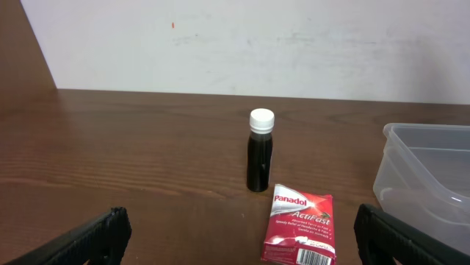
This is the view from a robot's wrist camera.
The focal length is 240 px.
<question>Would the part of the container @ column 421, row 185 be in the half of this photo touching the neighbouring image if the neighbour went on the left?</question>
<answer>no</answer>
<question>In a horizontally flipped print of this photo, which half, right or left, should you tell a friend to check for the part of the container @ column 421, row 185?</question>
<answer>left</answer>
